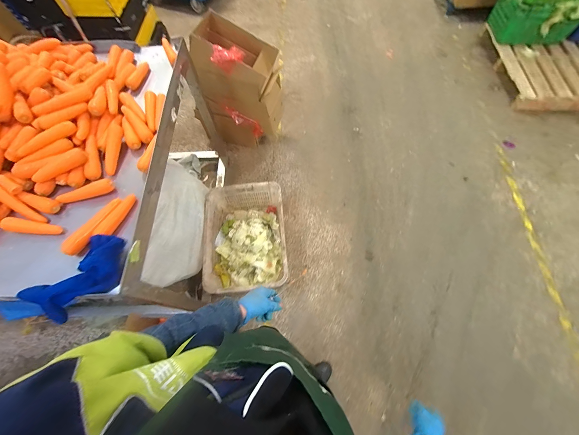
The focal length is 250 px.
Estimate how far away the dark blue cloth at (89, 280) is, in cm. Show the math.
Endpoints: (40, 308), (125, 243)
True span ≈ 29.2 cm
Span in pixels = √((125 - 40)² + (308 - 243)²) = 107 px
Depth = focal length · true span / span in pixels = 250 · 29.2 / 107 = 68.2 cm
